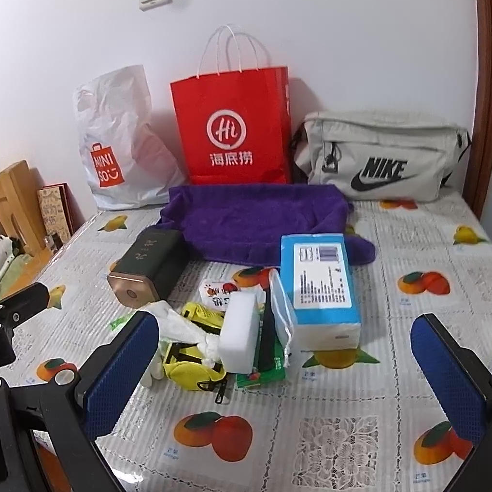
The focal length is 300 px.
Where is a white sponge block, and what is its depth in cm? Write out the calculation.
Pixel: (239, 330)
Edges: (222, 326), (259, 332)
Span in the image = √((259 − 222)² + (332 − 326)²) = 37 px
Actual span ≈ 3.8 cm
Distance from the camera = focal length × actual span / span in the image = 300 × 3.8 / 37 = 30.8 cm
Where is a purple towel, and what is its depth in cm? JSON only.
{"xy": [250, 216], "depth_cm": 58.3}
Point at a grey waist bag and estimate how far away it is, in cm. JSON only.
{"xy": [380, 157], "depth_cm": 56.1}
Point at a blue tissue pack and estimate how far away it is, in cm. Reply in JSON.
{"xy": [319, 287], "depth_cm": 34.0}
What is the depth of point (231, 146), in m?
0.602
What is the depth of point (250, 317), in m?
0.298
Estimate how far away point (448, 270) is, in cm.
42.2
